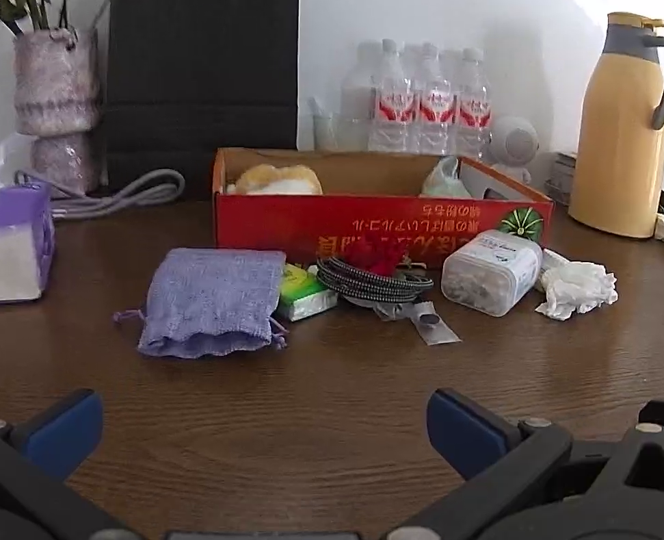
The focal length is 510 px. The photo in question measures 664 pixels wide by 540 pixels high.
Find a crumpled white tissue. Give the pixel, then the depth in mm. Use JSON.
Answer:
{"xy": [576, 287], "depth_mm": 402}

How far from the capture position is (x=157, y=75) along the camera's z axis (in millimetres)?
594

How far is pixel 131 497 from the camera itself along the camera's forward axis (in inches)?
7.91

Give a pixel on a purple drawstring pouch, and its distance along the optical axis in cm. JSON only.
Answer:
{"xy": [210, 300], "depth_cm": 32.8}

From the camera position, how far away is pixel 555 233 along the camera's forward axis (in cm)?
62.1

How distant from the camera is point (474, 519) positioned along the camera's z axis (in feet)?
0.22

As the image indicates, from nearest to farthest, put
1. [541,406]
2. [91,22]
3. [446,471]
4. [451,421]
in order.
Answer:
1. [451,421]
2. [446,471]
3. [541,406]
4. [91,22]

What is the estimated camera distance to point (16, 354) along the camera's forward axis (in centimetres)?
28.9

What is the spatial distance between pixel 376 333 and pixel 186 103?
42.0 centimetres

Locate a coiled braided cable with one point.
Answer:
(371,276)

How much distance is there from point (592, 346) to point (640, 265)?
254mm

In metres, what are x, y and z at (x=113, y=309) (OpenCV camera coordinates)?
(-0.164, 0.030, 0.360)

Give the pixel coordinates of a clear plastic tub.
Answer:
[491,273]

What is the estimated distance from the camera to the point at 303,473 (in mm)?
229

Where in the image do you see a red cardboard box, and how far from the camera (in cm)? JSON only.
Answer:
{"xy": [378, 218], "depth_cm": 43.5}

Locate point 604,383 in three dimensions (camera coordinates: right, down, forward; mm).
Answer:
(189, 77, 309)

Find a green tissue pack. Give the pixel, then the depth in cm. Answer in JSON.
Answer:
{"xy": [303, 297], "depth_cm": 36.1}

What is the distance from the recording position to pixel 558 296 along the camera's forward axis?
1.311 ft

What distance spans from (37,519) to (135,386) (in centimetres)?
23.3

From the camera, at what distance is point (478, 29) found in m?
0.72

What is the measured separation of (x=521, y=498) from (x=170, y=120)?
0.64m

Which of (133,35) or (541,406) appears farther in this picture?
(133,35)
